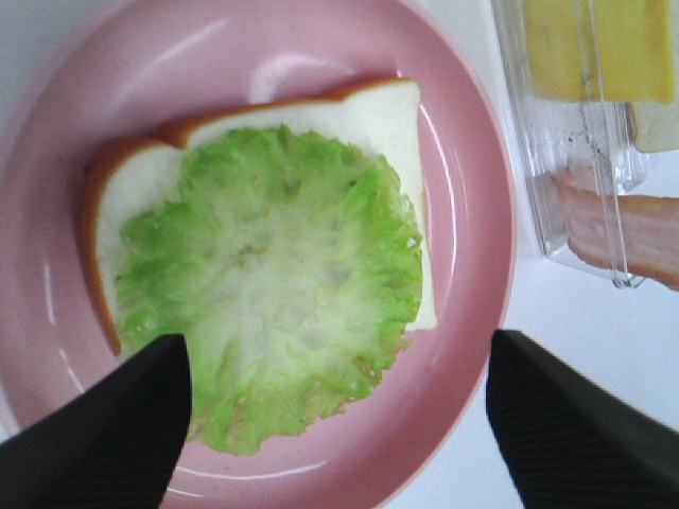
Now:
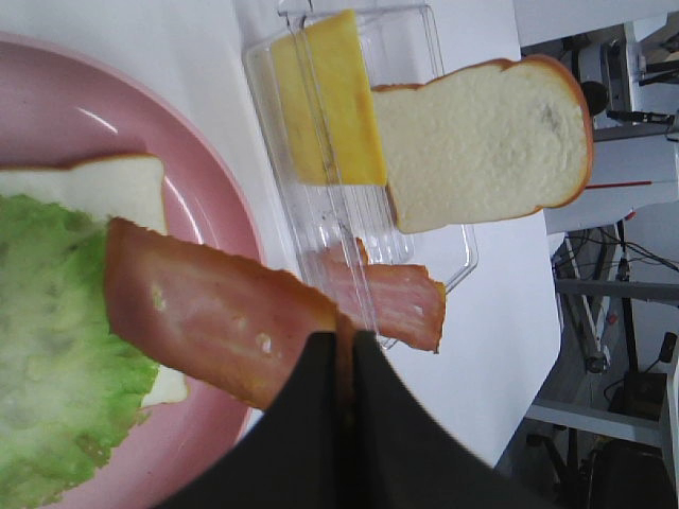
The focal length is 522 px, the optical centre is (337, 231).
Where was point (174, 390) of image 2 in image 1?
[428, 320]
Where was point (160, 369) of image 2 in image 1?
[421, 301]
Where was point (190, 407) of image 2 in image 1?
[433, 333]
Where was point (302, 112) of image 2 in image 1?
[559, 16]
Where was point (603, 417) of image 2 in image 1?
out of view
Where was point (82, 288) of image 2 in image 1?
[356, 222]
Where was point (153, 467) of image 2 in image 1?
[403, 385]
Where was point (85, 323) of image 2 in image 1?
[360, 255]
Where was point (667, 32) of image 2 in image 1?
out of view
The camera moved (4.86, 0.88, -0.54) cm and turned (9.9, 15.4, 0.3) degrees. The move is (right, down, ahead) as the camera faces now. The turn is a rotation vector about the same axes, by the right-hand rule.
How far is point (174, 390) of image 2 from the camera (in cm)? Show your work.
Same point in image 1: (428, 320)
Lens distortion: small
Corrected for the turn = (428, 320) rotated by (-9.9, -15.4, -0.3) degrees = (288, 415)
Disparity in x = 288 − 174 = 114 px
Pixels from centre = 288 − 337 = -49 px
Depth = (focal length × move right − pixels from centre × move ahead) / disparity = (522 × 4.86 − (-49) × (-0.54)) / 114 = (2536.92 − 26.46) / 114 = 2510.46 / 114 = 22.0 cm
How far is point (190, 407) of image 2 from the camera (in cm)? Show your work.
Same point in image 1: (433, 333)
Lens distortion: small
Corrected for the turn = (433, 333) rotated by (-9.9, -15.4, -0.3) degrees = (293, 429)
Disparity in x = 293 − 190 = 103 px
Pixels from centre = 293 − 337 = -44 px
Depth = (focal length × move right − pixels from centre × move ahead) / disparity = (522 × 4.86 − (-44) × (-0.54)) / 103 = (2536.92 − 23.76) / 103 = 2513.16 / 103 = 24.4 cm
